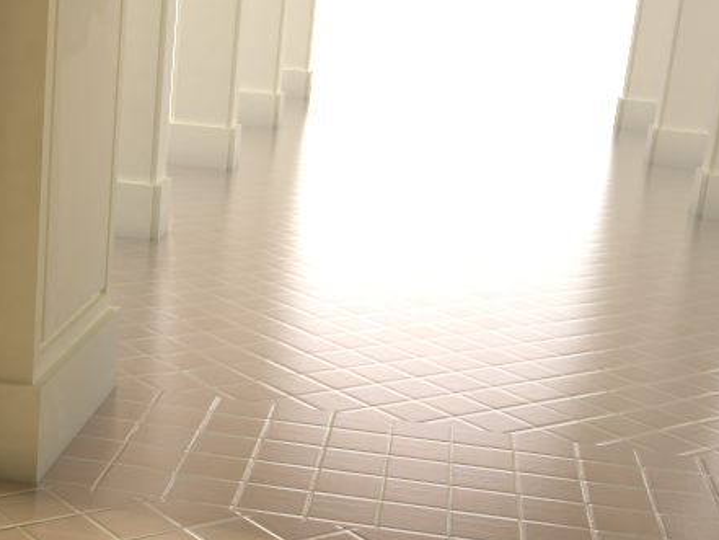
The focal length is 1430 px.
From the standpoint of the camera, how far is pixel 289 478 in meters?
6.32

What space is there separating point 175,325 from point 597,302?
10.8ft

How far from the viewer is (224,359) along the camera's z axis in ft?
26.4

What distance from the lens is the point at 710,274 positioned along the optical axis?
1180 cm

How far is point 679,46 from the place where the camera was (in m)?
18.0

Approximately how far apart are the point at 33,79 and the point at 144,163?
5351 mm

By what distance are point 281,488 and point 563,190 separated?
981cm

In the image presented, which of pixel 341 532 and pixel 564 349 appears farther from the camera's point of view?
pixel 564 349

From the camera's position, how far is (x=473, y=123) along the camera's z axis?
69.0 feet

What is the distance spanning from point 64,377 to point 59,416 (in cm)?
18

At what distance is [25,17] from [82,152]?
0.90 m

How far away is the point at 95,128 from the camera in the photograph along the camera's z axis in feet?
21.4

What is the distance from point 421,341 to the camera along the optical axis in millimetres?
8872

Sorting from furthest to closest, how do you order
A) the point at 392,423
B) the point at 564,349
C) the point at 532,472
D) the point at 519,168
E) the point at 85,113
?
the point at 519,168 → the point at 564,349 → the point at 392,423 → the point at 532,472 → the point at 85,113

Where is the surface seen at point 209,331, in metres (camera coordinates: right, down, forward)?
(-0.90, 0.37, 8.58)

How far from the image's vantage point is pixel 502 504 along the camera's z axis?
20.7 feet

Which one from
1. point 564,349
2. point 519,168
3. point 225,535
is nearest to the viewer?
point 225,535

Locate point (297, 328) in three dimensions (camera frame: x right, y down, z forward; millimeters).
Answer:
(-386, 366, 8867)

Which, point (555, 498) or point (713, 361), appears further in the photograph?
point (713, 361)

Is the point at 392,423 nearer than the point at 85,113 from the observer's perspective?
No

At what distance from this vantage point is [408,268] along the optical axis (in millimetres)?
10924

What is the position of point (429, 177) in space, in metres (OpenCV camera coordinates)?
(0.73, -0.98, 15.57)

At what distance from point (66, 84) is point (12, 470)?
164cm
